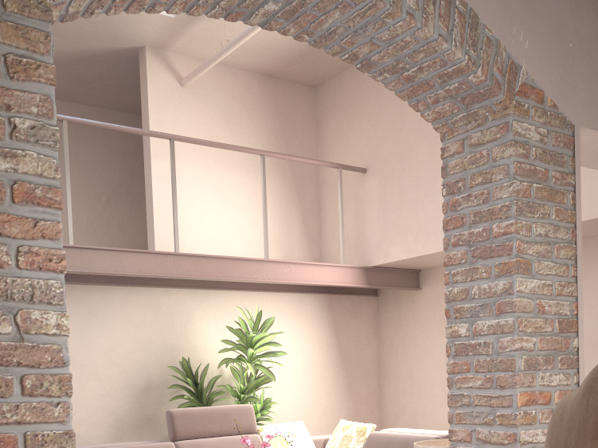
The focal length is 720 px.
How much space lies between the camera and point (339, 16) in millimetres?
2803

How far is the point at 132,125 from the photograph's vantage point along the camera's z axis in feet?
29.4

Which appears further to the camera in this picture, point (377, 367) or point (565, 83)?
point (377, 367)

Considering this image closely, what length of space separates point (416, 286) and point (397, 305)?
15.3 inches

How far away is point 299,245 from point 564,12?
190 inches

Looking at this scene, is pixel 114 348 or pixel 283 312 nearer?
pixel 114 348

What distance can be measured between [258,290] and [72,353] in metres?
1.95

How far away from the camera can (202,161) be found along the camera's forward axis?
740cm

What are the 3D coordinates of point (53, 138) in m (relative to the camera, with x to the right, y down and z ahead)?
(-0.62, -0.21, 1.97)

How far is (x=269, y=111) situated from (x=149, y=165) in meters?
1.50

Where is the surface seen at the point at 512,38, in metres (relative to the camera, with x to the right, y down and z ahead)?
(0.85, -0.71, 3.09)

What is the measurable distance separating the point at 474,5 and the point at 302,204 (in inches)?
200

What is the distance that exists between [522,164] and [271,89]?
5259 mm

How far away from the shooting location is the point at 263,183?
678cm

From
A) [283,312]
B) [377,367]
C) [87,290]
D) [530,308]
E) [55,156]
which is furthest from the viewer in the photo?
[377,367]

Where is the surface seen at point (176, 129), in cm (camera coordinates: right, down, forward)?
(-115, -85, 731)

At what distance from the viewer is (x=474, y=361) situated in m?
3.02

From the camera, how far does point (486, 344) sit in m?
2.97

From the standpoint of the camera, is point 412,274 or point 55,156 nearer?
point 55,156

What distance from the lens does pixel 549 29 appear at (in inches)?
128

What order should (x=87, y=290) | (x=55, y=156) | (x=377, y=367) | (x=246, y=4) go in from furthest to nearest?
1. (x=377, y=367)
2. (x=87, y=290)
3. (x=246, y=4)
4. (x=55, y=156)

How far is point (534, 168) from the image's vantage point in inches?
121

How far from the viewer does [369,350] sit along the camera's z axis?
804cm
